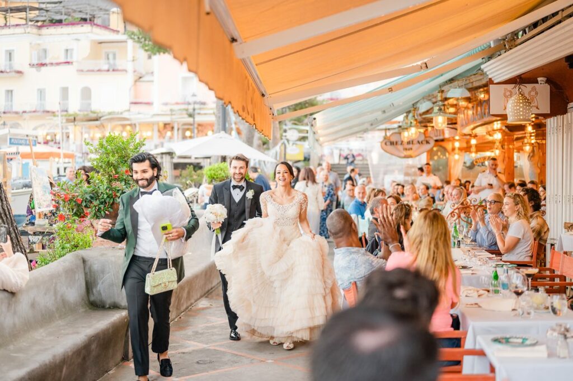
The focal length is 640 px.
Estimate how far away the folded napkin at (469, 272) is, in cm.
587.9
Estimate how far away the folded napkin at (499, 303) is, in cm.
431.2
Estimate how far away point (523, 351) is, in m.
3.180
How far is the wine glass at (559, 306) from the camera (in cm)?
395.9
